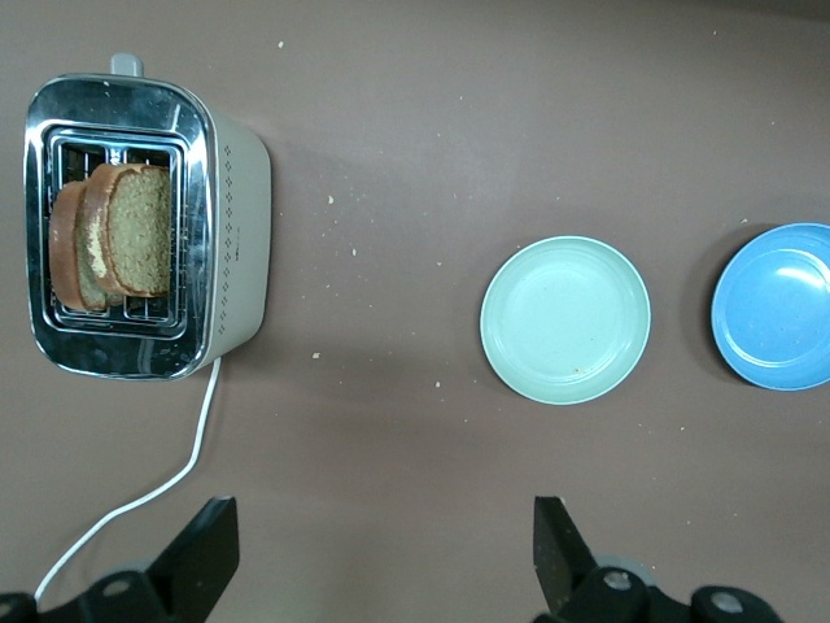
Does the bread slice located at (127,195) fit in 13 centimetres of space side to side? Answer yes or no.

yes

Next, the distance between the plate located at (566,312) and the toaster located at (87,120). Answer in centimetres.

roughly 50.4 centimetres

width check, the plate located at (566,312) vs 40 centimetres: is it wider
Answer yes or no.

no

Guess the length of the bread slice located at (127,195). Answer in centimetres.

roughly 10.1 centimetres

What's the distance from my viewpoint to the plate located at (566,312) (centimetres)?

roughly 59.7 centimetres

